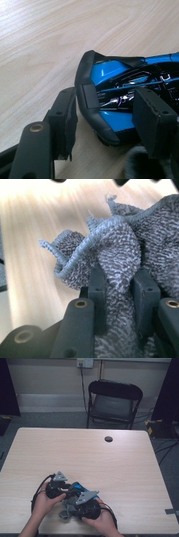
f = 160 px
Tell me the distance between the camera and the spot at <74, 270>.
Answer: 10.0 cm.
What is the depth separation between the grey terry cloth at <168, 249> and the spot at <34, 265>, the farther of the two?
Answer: 7.2 cm.
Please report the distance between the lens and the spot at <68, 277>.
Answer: 10.2 cm.
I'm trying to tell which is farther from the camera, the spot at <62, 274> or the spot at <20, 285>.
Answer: The spot at <20, 285>.
